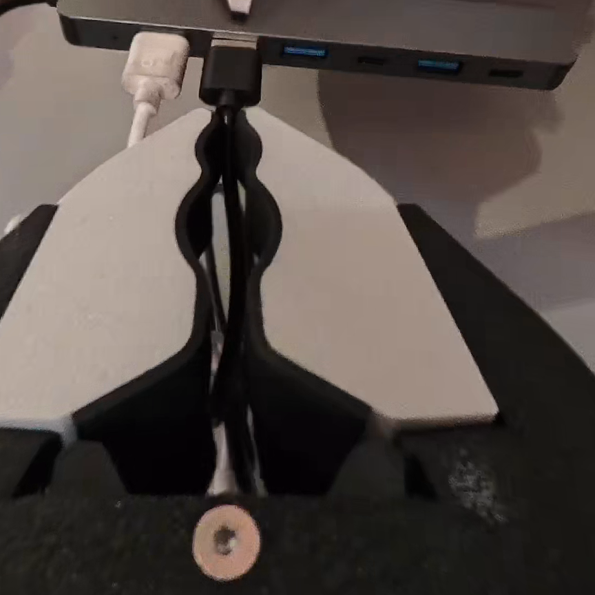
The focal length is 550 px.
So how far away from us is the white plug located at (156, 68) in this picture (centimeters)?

12.3 centimeters

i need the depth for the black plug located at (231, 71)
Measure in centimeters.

12.4 centimeters

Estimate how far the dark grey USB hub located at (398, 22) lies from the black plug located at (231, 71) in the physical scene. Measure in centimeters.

4.9 centimeters

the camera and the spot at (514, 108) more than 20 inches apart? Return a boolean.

false

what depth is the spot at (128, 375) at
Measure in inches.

2.8 inches

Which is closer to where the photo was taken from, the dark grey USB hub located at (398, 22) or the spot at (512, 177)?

the dark grey USB hub located at (398, 22)

